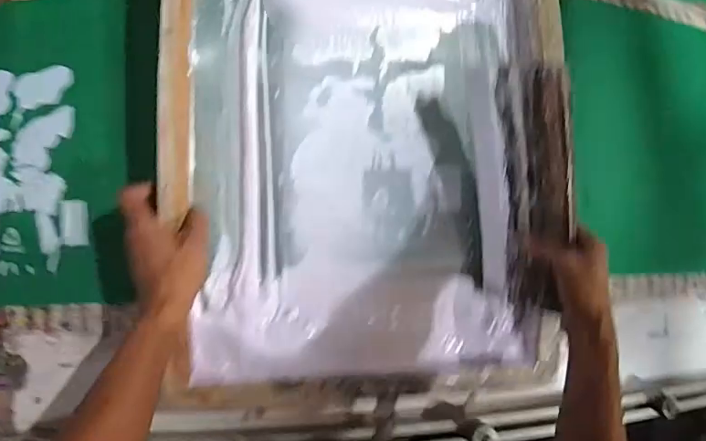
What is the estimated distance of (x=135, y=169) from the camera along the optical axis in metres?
0.61

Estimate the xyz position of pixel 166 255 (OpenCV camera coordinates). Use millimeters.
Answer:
(-172, 31, 498)

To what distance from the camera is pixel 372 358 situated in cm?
62.0

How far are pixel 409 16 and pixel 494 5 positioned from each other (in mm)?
120

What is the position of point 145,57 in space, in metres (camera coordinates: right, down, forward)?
(-0.242, -0.202, 0.624)

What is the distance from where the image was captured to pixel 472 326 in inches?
25.56

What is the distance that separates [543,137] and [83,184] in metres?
0.51

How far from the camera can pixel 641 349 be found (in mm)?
709

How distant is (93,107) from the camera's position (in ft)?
1.98

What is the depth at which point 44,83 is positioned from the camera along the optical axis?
23.54 inches

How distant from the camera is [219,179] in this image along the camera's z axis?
59.0cm

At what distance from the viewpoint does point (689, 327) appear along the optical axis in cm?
72.2

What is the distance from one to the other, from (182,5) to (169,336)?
338 mm

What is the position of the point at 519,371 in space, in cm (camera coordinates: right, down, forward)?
(20.2, 17.4, 63.2)

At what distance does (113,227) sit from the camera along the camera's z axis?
1.954ft
